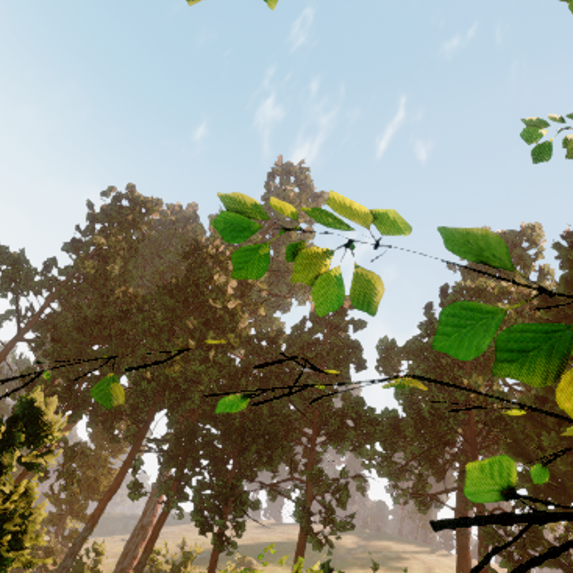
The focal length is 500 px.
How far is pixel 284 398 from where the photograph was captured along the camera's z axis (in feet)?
115

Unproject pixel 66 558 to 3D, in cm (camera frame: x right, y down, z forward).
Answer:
(-1332, 1616, 2941)

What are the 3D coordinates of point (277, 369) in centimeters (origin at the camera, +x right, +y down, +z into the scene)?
(-104, 590, 3744)

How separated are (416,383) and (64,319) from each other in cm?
4486

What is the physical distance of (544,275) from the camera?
52217 millimetres

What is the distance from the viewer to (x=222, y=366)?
3568 centimetres

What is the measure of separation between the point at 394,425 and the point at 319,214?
33.7 m

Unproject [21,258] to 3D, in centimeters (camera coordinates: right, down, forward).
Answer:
(-2315, -241, 4006)

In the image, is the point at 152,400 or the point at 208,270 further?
the point at 208,270

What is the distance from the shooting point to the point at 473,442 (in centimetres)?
3471

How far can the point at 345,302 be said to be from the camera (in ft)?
143

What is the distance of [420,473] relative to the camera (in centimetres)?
3509

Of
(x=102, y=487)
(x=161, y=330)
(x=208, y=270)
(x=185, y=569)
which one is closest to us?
(x=161, y=330)

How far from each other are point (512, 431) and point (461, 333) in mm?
31510

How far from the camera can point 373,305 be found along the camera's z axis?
224 centimetres

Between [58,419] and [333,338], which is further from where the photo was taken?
[333,338]

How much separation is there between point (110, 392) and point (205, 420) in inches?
1152

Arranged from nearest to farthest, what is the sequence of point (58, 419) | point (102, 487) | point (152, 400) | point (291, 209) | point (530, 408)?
point (291, 209), point (530, 408), point (58, 419), point (152, 400), point (102, 487)

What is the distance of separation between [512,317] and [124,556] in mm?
37307

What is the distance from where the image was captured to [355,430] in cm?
3628

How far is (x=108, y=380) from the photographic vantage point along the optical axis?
4134mm

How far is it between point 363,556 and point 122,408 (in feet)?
188

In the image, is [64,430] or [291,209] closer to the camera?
[291,209]
